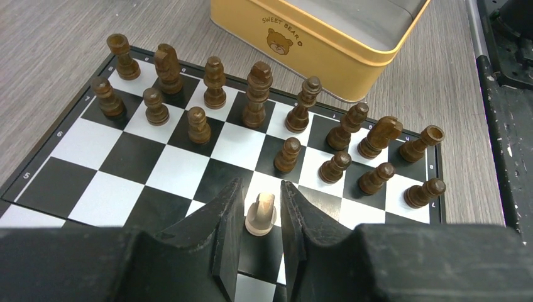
If you pull the board near column 112, row 172 toward the centre of the photo, on which side of it are you, left or right? right
What sign is the board near column 112, row 172's horizontal offset from centre if leftward counts as positive, positive or negative? positive
